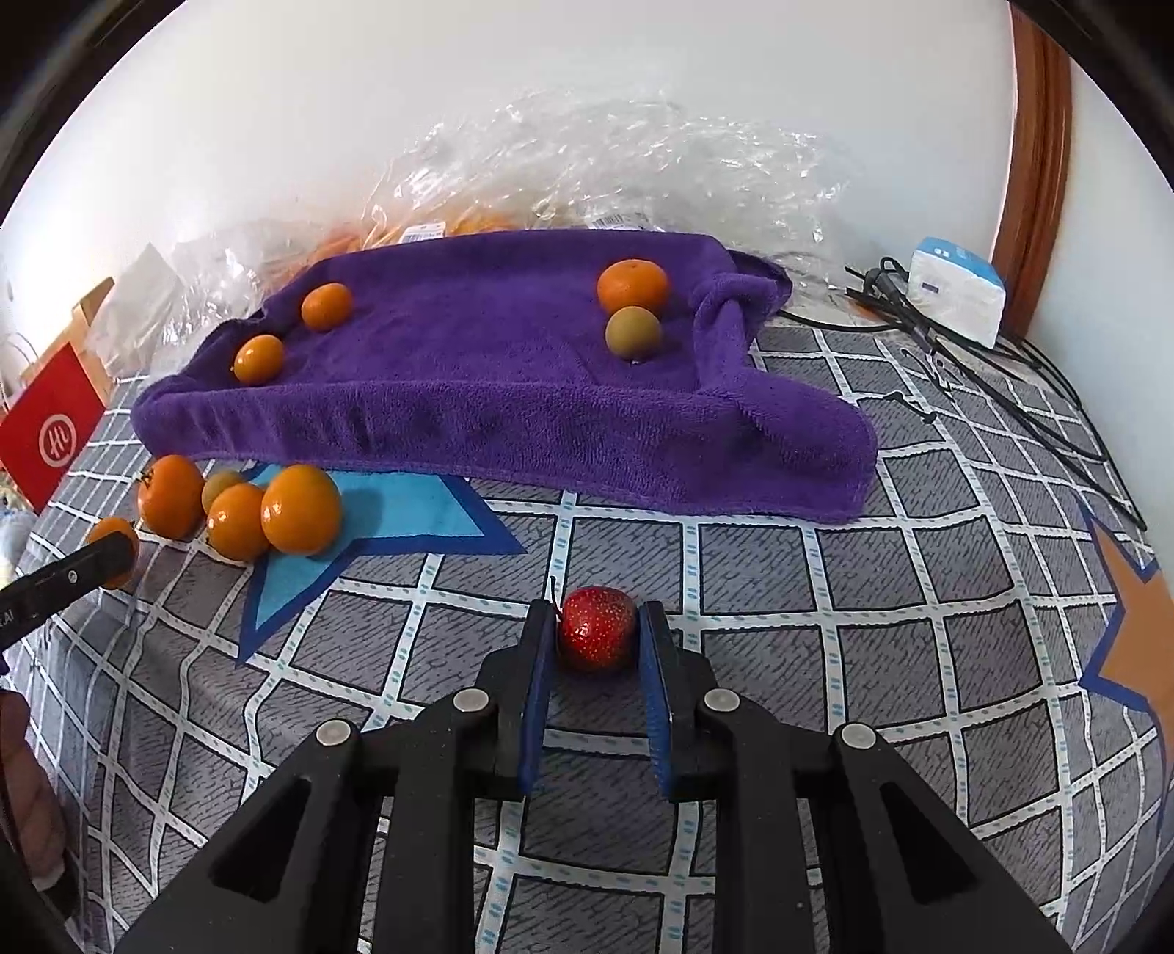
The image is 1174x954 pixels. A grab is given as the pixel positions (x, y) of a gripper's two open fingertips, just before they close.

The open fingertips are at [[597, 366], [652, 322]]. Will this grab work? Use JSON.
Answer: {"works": true}

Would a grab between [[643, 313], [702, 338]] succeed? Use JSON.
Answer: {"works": false, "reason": "misses"}

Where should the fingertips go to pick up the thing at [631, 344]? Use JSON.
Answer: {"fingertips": [[593, 349], [674, 341]]}

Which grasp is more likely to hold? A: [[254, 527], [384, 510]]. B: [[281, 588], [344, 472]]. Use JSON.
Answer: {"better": "B", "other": "blocked"}

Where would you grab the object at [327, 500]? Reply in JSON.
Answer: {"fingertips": [[258, 571], [364, 481]]}

